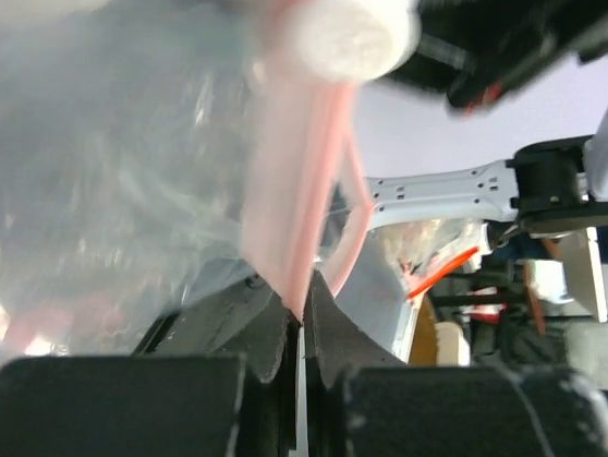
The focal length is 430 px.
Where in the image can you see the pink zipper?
(296, 209)

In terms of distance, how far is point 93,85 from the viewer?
43.5 cm

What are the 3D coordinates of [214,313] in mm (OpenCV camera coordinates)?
(-111, 105, 529)

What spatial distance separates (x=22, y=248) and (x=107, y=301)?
92mm

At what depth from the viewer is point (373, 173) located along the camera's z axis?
2.999ft

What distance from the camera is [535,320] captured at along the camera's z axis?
3829 millimetres

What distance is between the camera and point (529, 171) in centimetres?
46.4

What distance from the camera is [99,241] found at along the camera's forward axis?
42.0cm

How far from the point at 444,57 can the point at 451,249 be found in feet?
2.771

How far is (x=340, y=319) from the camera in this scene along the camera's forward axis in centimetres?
9.7

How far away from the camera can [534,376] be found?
3.3 centimetres

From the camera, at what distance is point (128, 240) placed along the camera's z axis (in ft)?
1.462

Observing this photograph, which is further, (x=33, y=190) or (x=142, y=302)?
(x=142, y=302)

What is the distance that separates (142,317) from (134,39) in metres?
0.313

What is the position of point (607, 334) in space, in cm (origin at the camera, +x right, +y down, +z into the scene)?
(258.1, 89.9, 358.3)

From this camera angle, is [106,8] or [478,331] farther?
[478,331]

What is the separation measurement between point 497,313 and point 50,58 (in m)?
4.433

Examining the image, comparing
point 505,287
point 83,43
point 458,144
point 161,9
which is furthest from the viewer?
point 505,287
